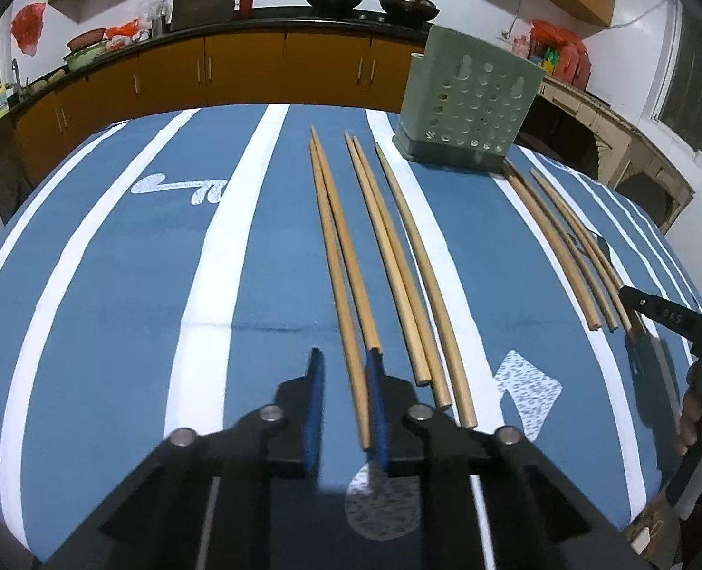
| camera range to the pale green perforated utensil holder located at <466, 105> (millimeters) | 227 |
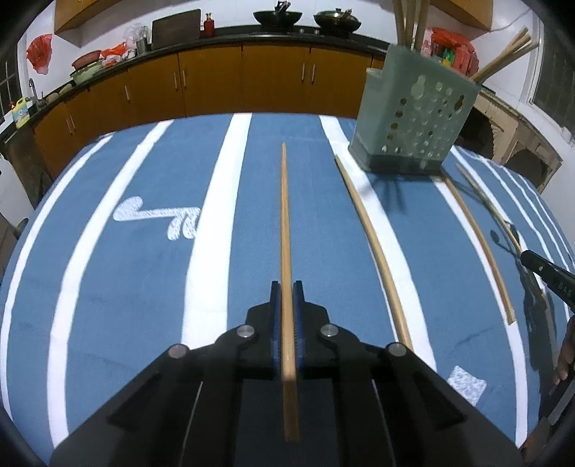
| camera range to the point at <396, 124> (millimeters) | 181 |
